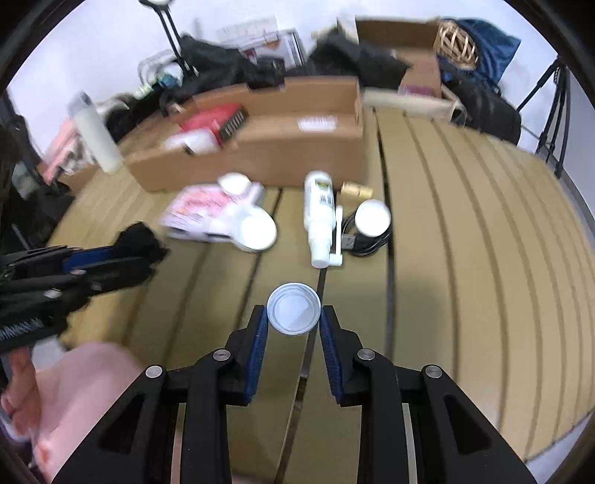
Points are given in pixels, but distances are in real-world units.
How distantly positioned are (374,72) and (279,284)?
0.410 meters

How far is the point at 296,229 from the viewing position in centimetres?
21.6

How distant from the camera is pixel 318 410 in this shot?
0.130m

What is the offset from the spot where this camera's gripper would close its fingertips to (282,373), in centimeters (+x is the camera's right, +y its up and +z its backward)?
(-0.9, -5.0, -1.9)

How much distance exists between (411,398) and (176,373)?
83mm

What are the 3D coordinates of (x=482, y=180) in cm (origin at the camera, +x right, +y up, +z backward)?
(26.0, 10.0, -22.4)

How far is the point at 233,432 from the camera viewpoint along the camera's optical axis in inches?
4.91

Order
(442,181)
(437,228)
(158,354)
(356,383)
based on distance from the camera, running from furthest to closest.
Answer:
1. (442,181)
2. (437,228)
3. (158,354)
4. (356,383)

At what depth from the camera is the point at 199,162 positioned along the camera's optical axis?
0.756ft

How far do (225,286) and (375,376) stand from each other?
0.510 ft

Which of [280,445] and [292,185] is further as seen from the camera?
[292,185]

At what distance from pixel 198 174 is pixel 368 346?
0.253 meters

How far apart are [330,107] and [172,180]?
0.276 metres

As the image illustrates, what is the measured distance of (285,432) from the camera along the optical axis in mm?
123

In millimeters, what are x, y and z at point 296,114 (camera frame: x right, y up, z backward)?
(6, 241, -348)

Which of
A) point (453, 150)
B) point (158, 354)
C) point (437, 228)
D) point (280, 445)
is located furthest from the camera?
point (453, 150)

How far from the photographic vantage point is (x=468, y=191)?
0.216 m

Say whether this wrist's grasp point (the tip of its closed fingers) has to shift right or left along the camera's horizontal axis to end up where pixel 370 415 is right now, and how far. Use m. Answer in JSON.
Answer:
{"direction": "right", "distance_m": 0.020}

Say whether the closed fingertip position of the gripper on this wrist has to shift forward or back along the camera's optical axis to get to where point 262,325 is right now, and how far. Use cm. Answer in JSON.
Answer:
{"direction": "back", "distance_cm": 3.3}

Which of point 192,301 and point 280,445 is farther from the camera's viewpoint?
point 192,301

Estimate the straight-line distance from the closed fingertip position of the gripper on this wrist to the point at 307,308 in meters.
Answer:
0.026

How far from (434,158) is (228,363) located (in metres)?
0.333

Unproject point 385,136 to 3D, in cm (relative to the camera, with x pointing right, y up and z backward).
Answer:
(13.8, 17.6, -29.3)

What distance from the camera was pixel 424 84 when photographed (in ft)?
1.248

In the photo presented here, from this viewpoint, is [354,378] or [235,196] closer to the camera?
[354,378]

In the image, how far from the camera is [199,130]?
297 millimetres

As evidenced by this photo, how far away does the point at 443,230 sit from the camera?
0.193m
